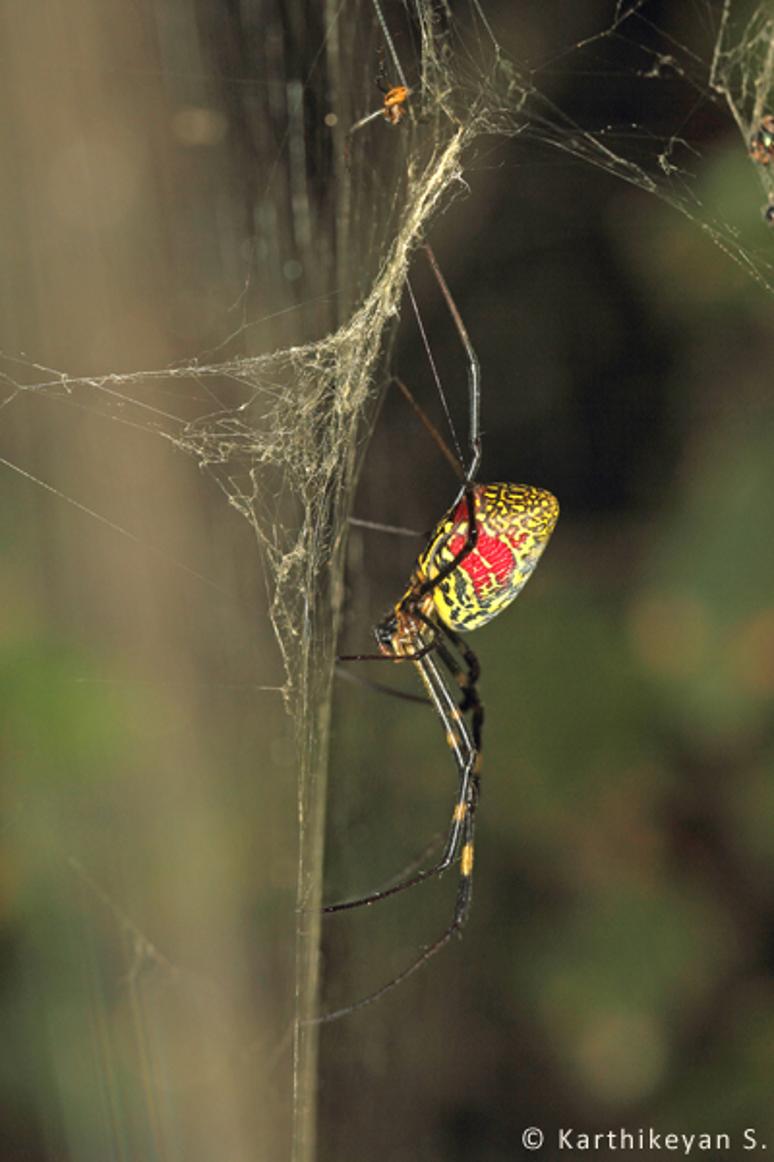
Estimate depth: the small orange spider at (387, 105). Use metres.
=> about 0.11 metres
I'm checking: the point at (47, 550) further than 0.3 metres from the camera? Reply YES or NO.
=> NO
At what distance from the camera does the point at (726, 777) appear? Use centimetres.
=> about 16 centimetres
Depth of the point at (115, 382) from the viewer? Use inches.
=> about 4 inches
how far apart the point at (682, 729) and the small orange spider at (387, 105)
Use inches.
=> about 4 inches
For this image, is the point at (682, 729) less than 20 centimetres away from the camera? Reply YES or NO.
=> YES
